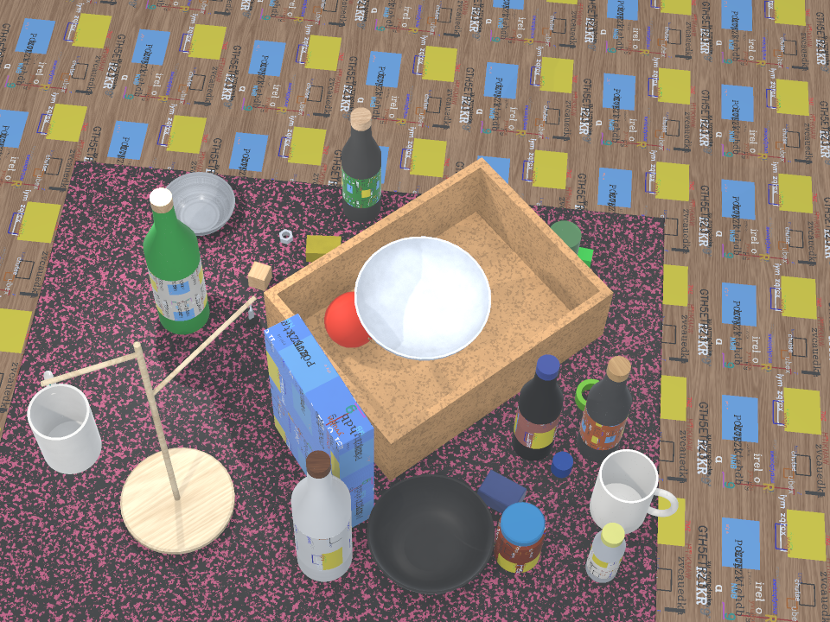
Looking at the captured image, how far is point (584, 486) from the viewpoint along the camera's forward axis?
2178 mm

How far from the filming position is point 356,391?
2112mm

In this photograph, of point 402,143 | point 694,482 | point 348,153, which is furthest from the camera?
point 402,143

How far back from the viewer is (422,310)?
7.373ft

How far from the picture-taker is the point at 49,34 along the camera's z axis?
349.1cm

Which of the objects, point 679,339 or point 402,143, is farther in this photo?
point 402,143

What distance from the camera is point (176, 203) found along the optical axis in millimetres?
2396

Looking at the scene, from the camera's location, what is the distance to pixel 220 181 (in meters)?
2.390

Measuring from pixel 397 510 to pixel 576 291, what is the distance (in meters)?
0.426

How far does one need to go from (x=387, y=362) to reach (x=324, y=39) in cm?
142.5

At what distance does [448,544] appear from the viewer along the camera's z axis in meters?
2.124

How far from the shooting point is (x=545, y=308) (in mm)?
2325

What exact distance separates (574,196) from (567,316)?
1149 millimetres

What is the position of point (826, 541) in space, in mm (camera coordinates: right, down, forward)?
(776, 434, 2900)

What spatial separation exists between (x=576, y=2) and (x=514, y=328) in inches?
58.83

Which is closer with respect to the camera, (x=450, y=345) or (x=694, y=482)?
(x=450, y=345)

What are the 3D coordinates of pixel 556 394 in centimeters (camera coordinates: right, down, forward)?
(19.0, 11.2, 206.4)
